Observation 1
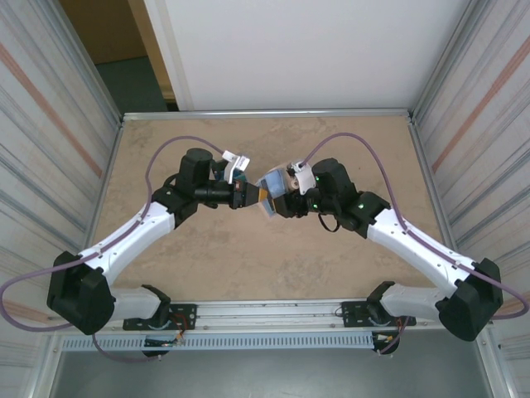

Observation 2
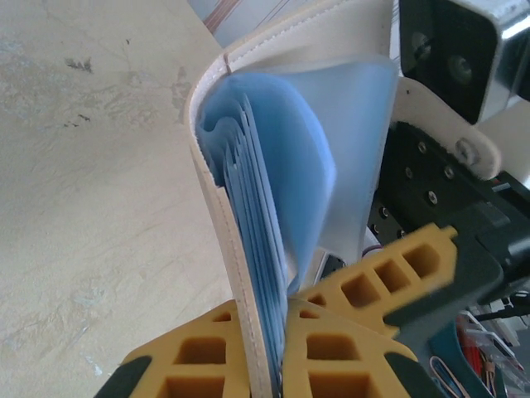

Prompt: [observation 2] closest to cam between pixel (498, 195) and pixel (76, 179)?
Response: Pixel (498, 195).

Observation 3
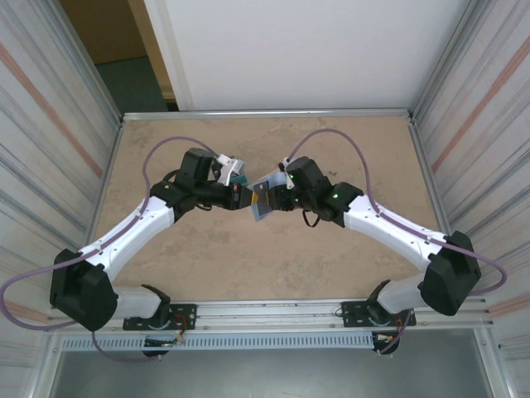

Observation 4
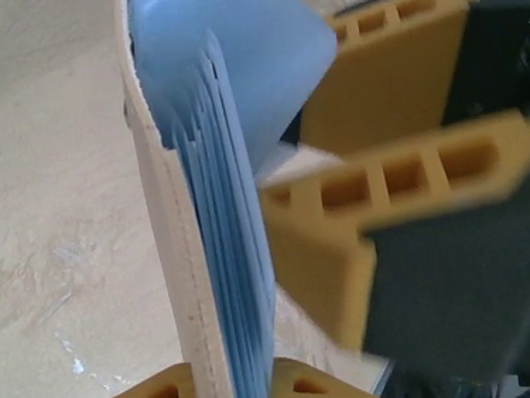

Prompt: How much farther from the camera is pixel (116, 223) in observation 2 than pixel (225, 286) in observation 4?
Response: 25.8 cm.

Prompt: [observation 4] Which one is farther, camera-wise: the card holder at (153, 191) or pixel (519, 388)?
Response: Pixel (519, 388).

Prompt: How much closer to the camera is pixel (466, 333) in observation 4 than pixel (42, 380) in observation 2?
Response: 12.3 cm.

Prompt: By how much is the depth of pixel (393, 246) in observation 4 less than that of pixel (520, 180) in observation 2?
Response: 2.3 cm.

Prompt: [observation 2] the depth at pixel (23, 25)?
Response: 34.5 cm.

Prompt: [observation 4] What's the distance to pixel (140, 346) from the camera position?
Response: 30.6 cm.

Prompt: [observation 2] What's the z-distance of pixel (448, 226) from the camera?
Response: 11.2 cm.

